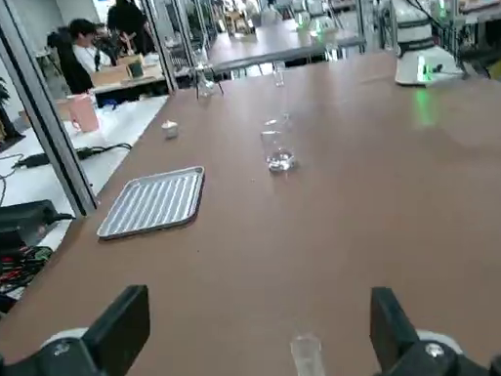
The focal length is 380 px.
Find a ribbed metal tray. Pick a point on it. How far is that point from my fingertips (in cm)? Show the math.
Where the fingertips would meet: pixel (261, 291), depth ~ 15.6 cm
Ribbed metal tray: pixel (157, 201), depth ~ 83.0 cm
Ahead = object depth - fingertip depth = 83.0 - 15.6 = 67.4 cm
Right of the fingertips ~ -26.4 cm
Down from the fingertips ~ 2.2 cm
Straight-line distance = sqrt(ahead**2 + right**2 + down**2) = sqrt(67.4**2 + (-26.4)**2 + 2.2**2) = 72.4 cm
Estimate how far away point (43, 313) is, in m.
0.568
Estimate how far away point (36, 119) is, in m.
0.742
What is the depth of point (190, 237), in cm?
68.7
